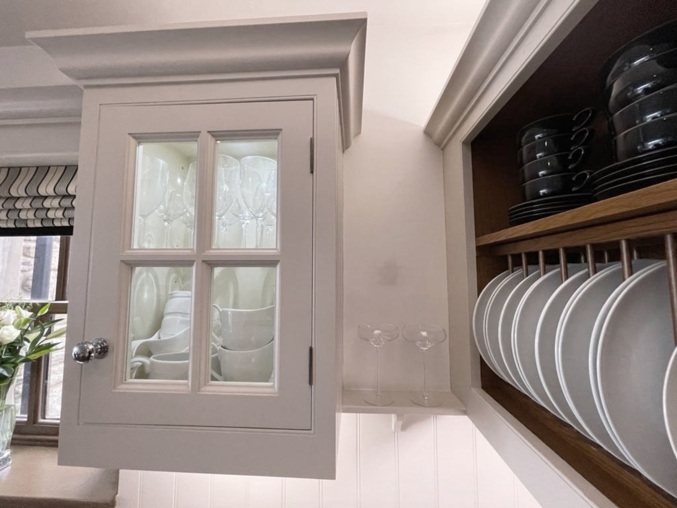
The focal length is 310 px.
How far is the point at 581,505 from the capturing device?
409 millimetres

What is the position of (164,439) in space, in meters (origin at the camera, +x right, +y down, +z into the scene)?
(-0.34, 0.36, 0.60)

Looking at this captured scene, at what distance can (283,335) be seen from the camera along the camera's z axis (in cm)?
60

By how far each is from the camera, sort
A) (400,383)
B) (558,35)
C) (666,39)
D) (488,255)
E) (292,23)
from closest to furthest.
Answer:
(666,39) → (558,35) → (292,23) → (488,255) → (400,383)

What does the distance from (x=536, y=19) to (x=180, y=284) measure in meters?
0.80

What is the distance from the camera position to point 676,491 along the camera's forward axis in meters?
0.35

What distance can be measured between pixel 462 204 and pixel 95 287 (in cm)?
87

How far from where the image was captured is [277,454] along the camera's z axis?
0.59m

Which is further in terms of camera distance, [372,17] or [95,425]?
[372,17]

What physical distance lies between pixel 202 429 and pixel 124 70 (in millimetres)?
758

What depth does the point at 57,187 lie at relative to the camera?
1062 mm

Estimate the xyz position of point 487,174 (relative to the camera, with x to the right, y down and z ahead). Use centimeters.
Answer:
(40, -21, 83)

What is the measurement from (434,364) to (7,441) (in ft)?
4.79

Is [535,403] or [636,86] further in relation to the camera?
[535,403]

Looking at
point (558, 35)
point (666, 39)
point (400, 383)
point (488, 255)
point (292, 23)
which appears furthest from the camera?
point (400, 383)

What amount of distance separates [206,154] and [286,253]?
10.9 inches

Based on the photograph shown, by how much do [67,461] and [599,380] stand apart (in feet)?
3.05

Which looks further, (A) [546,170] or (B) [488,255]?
(B) [488,255]

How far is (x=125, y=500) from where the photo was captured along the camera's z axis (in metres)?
0.96

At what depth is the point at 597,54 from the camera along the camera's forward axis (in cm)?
59

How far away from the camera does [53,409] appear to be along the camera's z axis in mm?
1201

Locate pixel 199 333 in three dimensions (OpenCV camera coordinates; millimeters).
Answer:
(-280, 159, 624)

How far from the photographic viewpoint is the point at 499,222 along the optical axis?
82 centimetres
